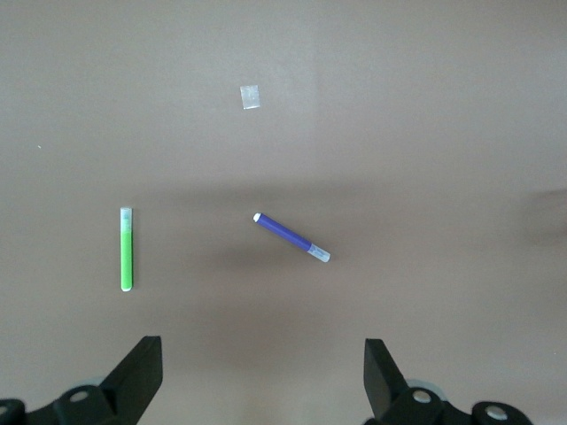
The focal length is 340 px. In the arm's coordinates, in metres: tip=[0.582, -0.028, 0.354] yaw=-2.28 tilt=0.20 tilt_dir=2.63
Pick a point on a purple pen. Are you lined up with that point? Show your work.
Purple pen: pixel (260, 219)
Where the gripper would land: (269, 191)
Error right in the image ≈ -0.014 m
Error up in the image ≈ -0.040 m
Image right, in the arm's axes = (cos(yaw), sin(yaw)) = (cos(-2.28), sin(-2.28)) = (-0.651, -0.759)
Image up, in the arm's axes = (-sin(yaw), cos(yaw)) = (0.759, -0.651)
Move = error right × image right + error up × image up = -0.014 × (-0.651, -0.759) + (-0.040) × (0.759, -0.651) = (-0.021, 0.037) m
Target = tip + move = (0.582, -0.028) + (-0.021, 0.037) = (0.561, 0.009) m
Length of the move = √((-0.021)² + 0.037²) = 0.043 m
Lined up (within 0.02 m)? 0.043 ≥ 0.02, so no
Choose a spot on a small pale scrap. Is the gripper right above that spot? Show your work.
Small pale scrap: pixel (251, 96)
Where the gripper would land: (269, 191)
Error right in the image ≈ -0.021 m
Error up in the image ≈ 0.134 m
Image right, in the arm's axes = (cos(yaw), sin(yaw)) = (cos(-2.28), sin(-2.28)) = (-0.651, -0.759)
Image up, in the arm's axes = (-sin(yaw), cos(yaw)) = (0.759, -0.651)
Move = error right × image right + error up × image up = -0.021 × (-0.651, -0.759) + 0.134 × (0.759, -0.651) = (0.115, -0.071) m
Target = tip + move = (0.582, -0.028) + (0.115, -0.071) = (0.697, -0.099) m
Length of the move = √(0.115² + (-0.071)²) = 0.135 m
Lined up (within 0.02 m)? 0.135 ≥ 0.02, so no
